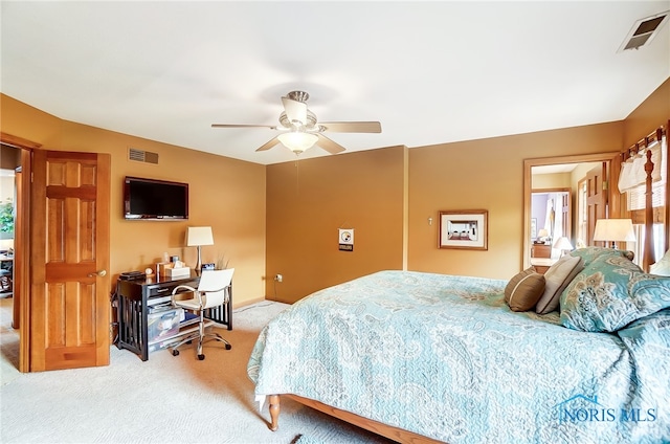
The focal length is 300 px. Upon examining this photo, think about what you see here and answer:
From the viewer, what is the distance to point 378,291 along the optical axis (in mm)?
2324

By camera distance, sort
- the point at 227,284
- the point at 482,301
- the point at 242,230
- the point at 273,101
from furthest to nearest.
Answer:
the point at 242,230 → the point at 227,284 → the point at 273,101 → the point at 482,301

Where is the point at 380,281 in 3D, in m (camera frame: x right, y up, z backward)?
(0.41, -0.54, -2.70)

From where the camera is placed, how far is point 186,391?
8.11ft

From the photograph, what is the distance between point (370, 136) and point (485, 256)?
2.08 metres

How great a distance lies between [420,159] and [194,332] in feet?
12.0

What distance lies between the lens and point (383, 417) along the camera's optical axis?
5.55 ft

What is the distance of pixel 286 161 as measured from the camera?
16.9 feet

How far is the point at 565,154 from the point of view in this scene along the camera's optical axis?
3303 millimetres

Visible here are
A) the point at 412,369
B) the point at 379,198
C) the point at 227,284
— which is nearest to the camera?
the point at 412,369

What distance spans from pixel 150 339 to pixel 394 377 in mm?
2813

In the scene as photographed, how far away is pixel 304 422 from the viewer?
2107 millimetres

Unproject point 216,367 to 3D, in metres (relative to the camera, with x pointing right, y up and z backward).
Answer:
(-1.15, -1.40, -2.89)

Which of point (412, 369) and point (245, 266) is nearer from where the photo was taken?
point (412, 369)

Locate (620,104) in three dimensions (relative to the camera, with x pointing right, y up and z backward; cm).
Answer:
(253, 105, -265)

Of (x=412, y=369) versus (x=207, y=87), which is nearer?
(x=412, y=369)

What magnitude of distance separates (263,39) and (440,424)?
2316 millimetres

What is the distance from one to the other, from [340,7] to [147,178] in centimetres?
337

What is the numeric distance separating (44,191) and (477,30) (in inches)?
149

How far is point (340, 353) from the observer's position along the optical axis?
71.9 inches

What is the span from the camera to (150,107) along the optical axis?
275cm

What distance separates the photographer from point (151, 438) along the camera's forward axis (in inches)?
75.9

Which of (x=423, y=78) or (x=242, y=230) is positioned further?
(x=242, y=230)
